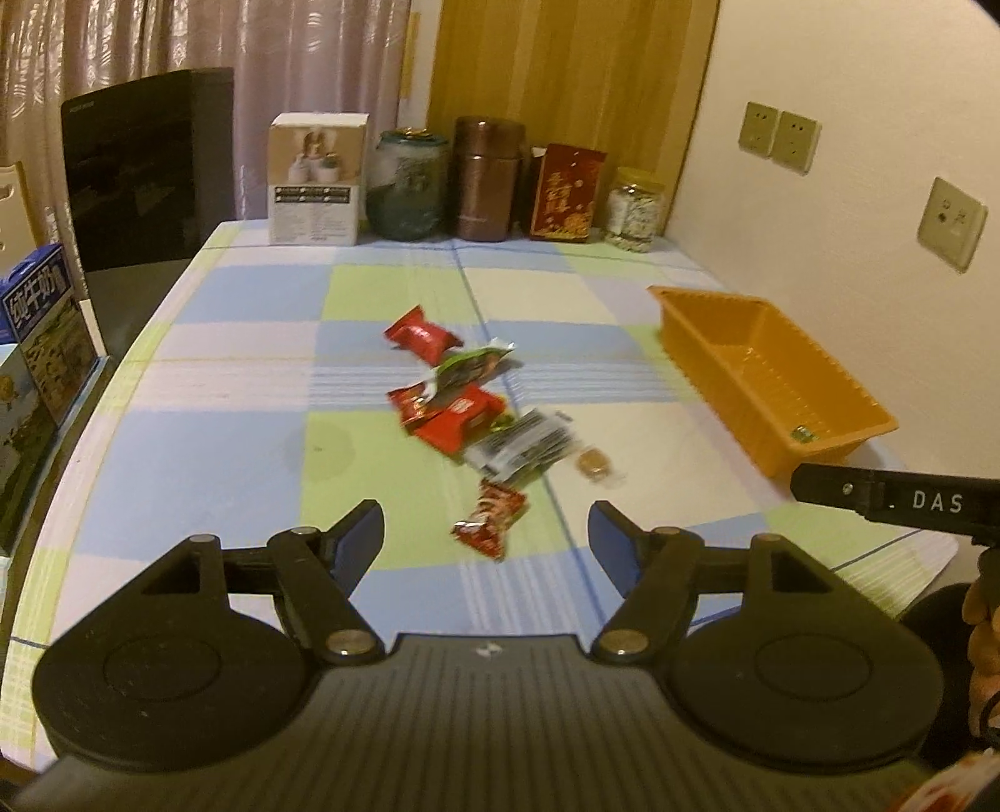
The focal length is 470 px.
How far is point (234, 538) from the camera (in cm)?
25.9
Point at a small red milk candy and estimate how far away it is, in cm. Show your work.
Position in the image: (474, 410)
Edges: (432, 445), (489, 393)
Apparent span = √((489 - 432)² + (445 - 393)²) = 77 px
True span ≈ 6.0 cm
Depth = focal length · true span / apparent span = 470 · 6.0 / 77 = 36.6 cm
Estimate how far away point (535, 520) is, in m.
0.31
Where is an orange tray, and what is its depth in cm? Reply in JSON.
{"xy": [769, 381], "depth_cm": 50.1}
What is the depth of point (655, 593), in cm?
7.3
